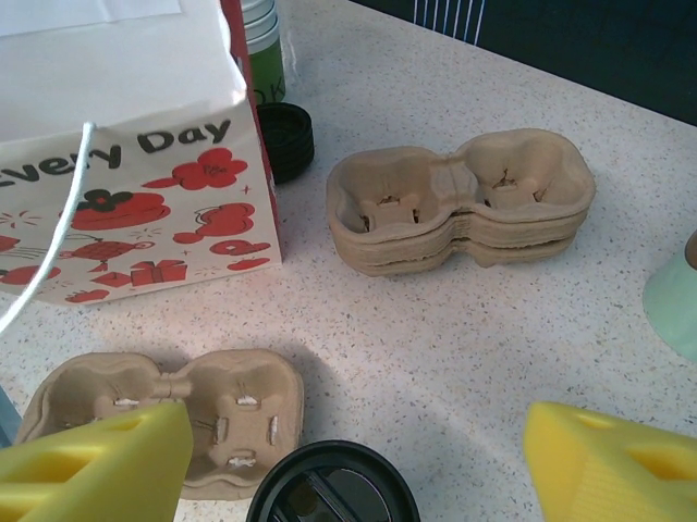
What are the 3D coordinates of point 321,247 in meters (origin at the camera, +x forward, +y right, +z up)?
(0.440, -0.029, 0.019)

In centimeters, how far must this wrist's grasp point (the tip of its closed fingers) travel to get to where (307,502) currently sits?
14.6

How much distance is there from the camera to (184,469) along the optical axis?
0.292ft

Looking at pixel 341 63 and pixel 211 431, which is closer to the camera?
pixel 211 431

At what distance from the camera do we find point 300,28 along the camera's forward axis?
0.683m

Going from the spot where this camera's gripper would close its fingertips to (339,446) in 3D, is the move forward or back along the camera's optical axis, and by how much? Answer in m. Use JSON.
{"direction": "forward", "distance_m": 0.136}

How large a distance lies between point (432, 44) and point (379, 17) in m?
0.116

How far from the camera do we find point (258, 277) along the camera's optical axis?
426 millimetres

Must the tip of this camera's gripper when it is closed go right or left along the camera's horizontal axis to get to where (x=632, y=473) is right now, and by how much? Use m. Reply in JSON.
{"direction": "right", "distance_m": 0.039}

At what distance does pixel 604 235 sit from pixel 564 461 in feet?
1.353

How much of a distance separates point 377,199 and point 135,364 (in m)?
0.247

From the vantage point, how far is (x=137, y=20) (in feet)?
0.685

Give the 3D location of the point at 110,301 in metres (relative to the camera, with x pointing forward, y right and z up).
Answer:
(0.422, -0.239, -0.036)

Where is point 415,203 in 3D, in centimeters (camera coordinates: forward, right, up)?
(39.0, 6.0, 5.6)

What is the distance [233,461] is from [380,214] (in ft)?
0.787

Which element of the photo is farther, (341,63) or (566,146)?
(341,63)

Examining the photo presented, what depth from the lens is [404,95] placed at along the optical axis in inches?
22.37

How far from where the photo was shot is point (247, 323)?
0.398 m

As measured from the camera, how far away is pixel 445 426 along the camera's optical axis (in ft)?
1.101

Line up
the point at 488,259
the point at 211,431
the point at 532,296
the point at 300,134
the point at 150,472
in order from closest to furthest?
the point at 150,472 < the point at 211,431 < the point at 488,259 < the point at 532,296 < the point at 300,134

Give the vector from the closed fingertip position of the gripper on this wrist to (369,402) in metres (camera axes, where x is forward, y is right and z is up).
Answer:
(0.257, 0.015, -0.079)

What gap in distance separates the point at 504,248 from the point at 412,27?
47.2cm

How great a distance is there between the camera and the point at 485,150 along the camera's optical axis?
0.371m

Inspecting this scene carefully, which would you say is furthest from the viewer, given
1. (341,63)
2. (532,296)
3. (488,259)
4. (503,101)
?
(341,63)

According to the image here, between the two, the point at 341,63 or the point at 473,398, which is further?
the point at 341,63

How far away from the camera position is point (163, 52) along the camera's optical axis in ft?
0.687

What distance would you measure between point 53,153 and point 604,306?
422mm
